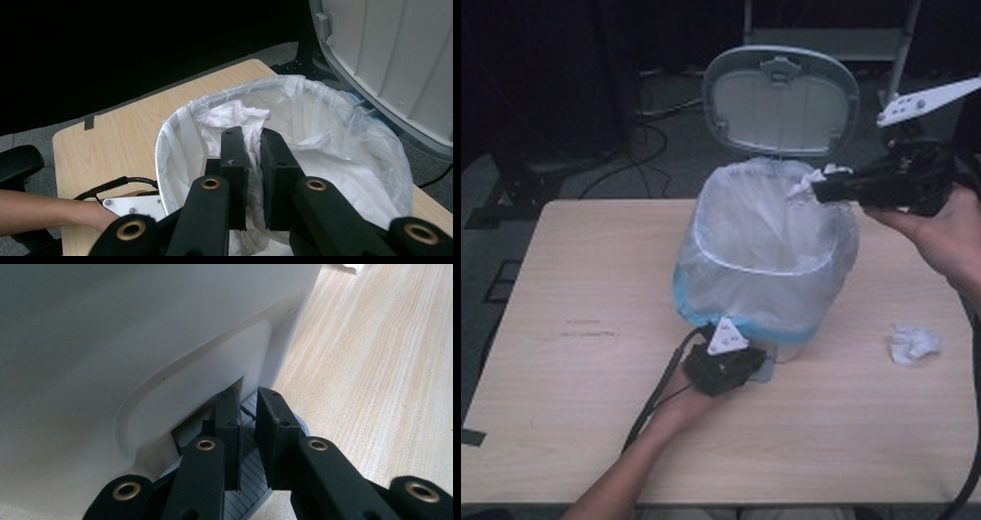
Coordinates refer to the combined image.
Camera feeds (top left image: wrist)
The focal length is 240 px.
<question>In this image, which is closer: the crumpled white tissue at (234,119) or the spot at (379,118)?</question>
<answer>The crumpled white tissue at (234,119)</answer>
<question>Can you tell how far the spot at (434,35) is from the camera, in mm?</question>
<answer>142 millimetres</answer>
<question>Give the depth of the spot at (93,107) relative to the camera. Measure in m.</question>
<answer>1.305 metres</answer>
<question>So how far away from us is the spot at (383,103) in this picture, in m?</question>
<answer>0.215 metres</answer>
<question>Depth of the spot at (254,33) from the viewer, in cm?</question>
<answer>157.7 centimetres</answer>
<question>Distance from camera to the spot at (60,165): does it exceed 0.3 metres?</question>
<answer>Yes</answer>
